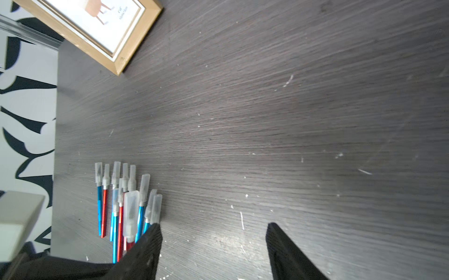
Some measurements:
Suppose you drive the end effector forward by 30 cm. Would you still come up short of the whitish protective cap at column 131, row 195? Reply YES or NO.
NO.
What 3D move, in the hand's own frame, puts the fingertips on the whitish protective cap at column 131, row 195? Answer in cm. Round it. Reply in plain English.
Measured from the fingertips in the gripper's frame, the whitish protective cap at column 131, row 195 lies 14 cm to the left, 10 cm down and 12 cm forward.
